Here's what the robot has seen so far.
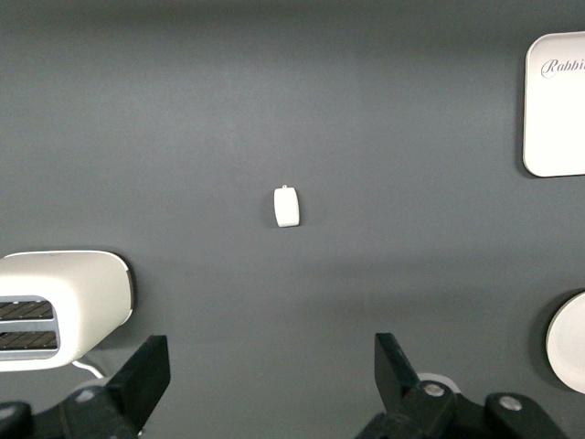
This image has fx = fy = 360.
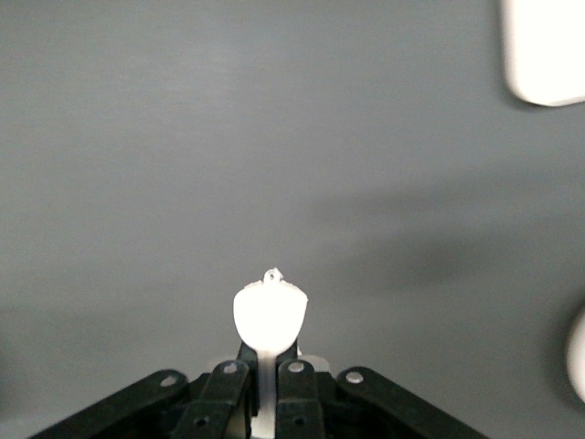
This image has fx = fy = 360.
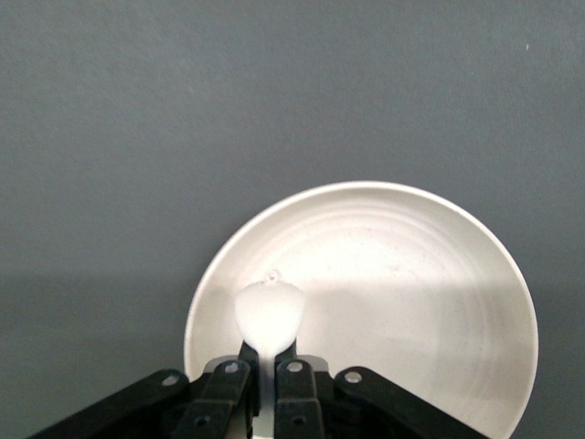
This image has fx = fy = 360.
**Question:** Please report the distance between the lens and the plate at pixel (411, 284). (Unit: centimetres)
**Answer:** The depth is 21.8 cm.

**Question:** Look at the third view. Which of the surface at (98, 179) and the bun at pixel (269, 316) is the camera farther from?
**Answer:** The farther one is the surface at (98, 179).

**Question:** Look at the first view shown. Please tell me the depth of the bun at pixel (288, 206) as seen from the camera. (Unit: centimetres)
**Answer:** The bun at pixel (288, 206) sits about 56.5 cm away.

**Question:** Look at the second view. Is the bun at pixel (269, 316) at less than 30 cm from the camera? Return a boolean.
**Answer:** True

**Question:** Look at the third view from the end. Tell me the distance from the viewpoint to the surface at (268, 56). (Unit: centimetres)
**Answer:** 56.5 cm, roughly.

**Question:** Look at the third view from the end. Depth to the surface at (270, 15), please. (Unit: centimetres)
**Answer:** About 55.6 cm from the camera.

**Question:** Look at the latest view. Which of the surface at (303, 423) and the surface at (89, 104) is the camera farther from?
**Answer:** I think the surface at (89, 104).

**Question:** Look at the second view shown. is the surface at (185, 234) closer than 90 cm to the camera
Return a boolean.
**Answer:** True

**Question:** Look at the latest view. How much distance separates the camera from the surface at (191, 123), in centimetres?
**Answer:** Around 21.0 cm.

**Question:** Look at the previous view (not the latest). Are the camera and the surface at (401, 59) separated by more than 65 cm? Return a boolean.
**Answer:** False

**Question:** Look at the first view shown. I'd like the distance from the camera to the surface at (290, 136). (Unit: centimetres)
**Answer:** Close to 58.2 cm.

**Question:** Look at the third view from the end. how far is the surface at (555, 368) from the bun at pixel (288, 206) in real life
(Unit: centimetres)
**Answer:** The distance is about 54.7 cm.

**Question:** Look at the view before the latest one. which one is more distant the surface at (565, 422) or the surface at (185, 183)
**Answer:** My answer is the surface at (565, 422).

